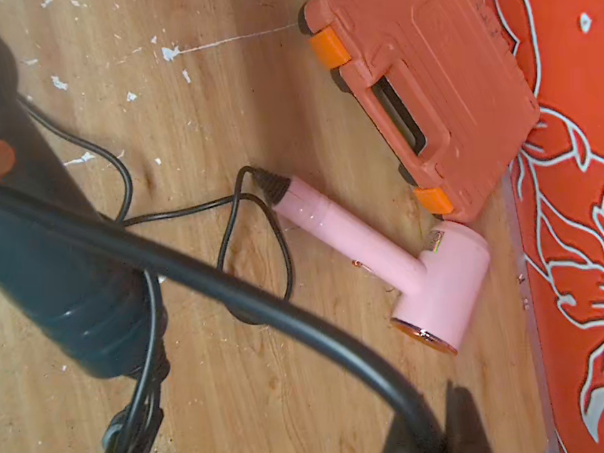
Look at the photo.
How far from the camera would you say point [354, 24] is? Use inches. Digits only.
16.6

How far from the camera would you say point [221, 180] is? Use inches. Digits only.
17.5

How far from the camera would you say point [381, 217] is? Use inches. Digits only.
20.3

How far from the camera would you say point [527, 333] is? Use inches. Digits only.
24.4

How far from the camera would you say point [471, 23] is? Use inches. Digits only.
18.8

How far from the camera would you say point [368, 274] is? Use inches. Digits only.
20.2

What's the distance to point [419, 77] from the camera position? Use inches. Digits only.
17.9

Please compute the straight-line distance between point [527, 333] and point [368, 274]. Use inches. Digits only.
10.6

